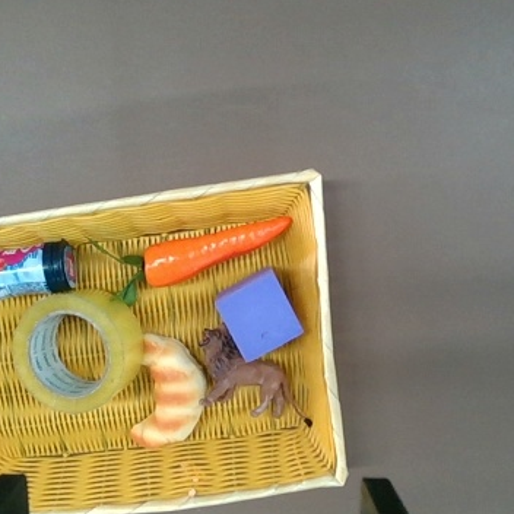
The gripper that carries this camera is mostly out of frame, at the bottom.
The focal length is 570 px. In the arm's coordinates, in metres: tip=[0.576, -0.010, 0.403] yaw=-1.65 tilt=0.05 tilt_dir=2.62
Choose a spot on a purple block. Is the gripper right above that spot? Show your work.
Purple block: pixel (254, 308)
Spot straight below the gripper: (229, 290)
Error right in the image ~ 0.023 m
Error up in the image ~ -0.015 m
Image right, in the arm's axes = (cos(yaw), sin(yaw)) = (cos(-1.65), sin(-1.65)) = (-0.079, -0.997)
Image up, in the arm's axes = (-sin(yaw), cos(yaw)) = (0.997, -0.079)
Move = error right * image right + error up * image up = 0.023 * (-0.079, -0.997) + (-0.015) * (0.997, -0.079) = (-0.017, -0.022) m
Target = tip + move = (0.576, -0.010) + (-0.017, -0.022) = (0.559, -0.032) m
Distance to move = sqrt((-0.017)**2 + (-0.022)**2) = 0.028 m
Lined up (within 0.02 m)? 0.028 >= 0.02, so no
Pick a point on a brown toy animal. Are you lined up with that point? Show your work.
Brown toy animal: pixel (228, 370)
Spot straight below the gripper: (229, 290)
Error right in the image ~ -0.003 m
Error up in the image ~ -0.079 m
Image right, in the arm's axes = (cos(yaw), sin(yaw)) = (cos(-1.65), sin(-1.65)) = (-0.079, -0.997)
Image up, in the arm's axes = (-sin(yaw), cos(yaw)) = (0.997, -0.079)
Move = error right * image right + error up * image up = -0.003 * (-0.079, -0.997) + (-0.079) * (0.997, -0.079) = (-0.079, 0.009) m
Target = tip + move = (0.576, -0.010) + (-0.079, 0.009) = (0.497, -0.001) m
Distance to move = sqrt((-0.079)**2 + 0.009**2) = 0.080 m
Lined up (within 0.02 m)? 0.080 >= 0.02, so no
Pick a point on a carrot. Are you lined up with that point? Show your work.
Carrot: pixel (177, 260)
Spot straight below the gripper: (229, 290)
Error right in the image ~ -0.046 m
Error up in the image ~ 0.026 m
Image right, in the arm's axes = (cos(yaw), sin(yaw)) = (cos(-1.65), sin(-1.65)) = (-0.079, -0.997)
Image up, in the arm's axes = (-sin(yaw), cos(yaw)) = (0.997, -0.079)
Move = error right * image right + error up * image up = -0.046 * (-0.079, -0.997) + 0.026 * (0.997, -0.079) = (0.030, 0.044) m
Target = tip + move = (0.576, -0.010) + (0.030, 0.044) = (0.606, 0.034) m
Distance to move = sqrt(0.030**2 + 0.044**2) = 0.053 m
Lined up (within 0.02 m)? 0.053 >= 0.02, so no
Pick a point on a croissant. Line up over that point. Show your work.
Croissant: pixel (177, 374)
Spot straight below the gripper: (229, 290)
Error right in the image ~ -0.051 m
Error up in the image ~ -0.082 m
Image right, in the arm's axes = (cos(yaw), sin(yaw)) = (cos(-1.65), sin(-1.65)) = (-0.079, -0.997)
Image up, in the arm's axes = (-sin(yaw), cos(yaw)) = (0.997, -0.079)
Move = error right * image right + error up * image up = -0.051 * (-0.079, -0.997) + (-0.082) * (0.997, -0.079) = (-0.078, 0.057) m
Target = tip + move = (0.576, -0.010) + (-0.078, 0.057) = (0.498, 0.047) m
Distance to move = sqrt((-0.078)**2 + 0.057**2) = 0.097 m
Lined up before the move (within 0.02 m)? 0.097 >= 0.02, so no
